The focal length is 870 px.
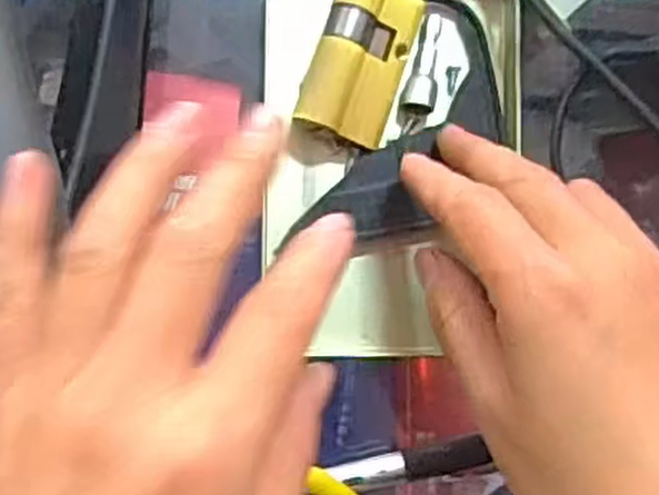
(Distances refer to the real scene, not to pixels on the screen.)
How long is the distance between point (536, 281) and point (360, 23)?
0.116m

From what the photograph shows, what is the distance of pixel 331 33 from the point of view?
0.285 meters

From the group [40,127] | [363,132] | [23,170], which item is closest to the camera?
[23,170]

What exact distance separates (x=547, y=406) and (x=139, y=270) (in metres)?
0.102

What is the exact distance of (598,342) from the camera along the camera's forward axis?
210 mm

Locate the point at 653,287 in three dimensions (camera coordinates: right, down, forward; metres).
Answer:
(0.082, 0.010, 0.220)

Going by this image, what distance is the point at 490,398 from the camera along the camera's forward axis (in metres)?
0.227

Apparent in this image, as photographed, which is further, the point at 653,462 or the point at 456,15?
the point at 456,15

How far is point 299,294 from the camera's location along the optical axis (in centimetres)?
20.3

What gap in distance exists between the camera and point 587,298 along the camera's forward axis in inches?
8.34

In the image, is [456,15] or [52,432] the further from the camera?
[456,15]

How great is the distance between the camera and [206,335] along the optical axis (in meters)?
0.192

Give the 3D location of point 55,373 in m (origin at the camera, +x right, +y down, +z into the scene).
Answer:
(-0.057, 0.026, 0.182)

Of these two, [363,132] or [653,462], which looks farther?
[363,132]

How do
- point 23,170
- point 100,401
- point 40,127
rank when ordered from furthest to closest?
1. point 40,127
2. point 23,170
3. point 100,401

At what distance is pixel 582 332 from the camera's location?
0.210 metres

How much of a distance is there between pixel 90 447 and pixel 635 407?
0.406 ft

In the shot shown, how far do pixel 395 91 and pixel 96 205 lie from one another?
0.434ft

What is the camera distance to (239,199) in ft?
0.672

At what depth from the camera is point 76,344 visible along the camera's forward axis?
0.184 m

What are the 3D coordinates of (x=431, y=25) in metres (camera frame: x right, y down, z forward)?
(0.035, -0.077, 0.299)

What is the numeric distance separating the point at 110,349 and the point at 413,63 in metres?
0.162

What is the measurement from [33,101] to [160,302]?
0.075 metres
